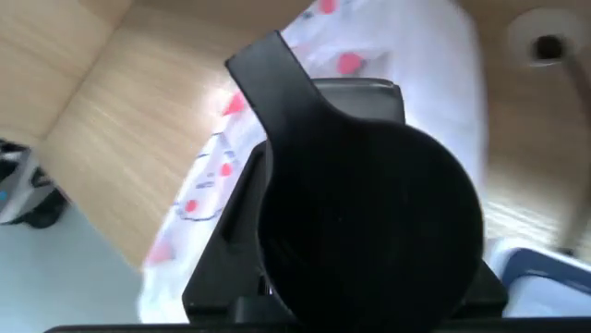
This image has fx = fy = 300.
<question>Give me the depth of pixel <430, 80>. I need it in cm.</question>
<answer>23.8</answer>
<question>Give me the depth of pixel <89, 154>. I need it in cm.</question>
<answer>42.4</answer>
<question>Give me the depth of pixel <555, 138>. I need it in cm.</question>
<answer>23.0</answer>
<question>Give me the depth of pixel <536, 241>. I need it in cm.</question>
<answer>21.0</answer>
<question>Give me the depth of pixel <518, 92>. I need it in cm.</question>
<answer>25.2</answer>
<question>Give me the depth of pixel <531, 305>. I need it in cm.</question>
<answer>15.3</answer>
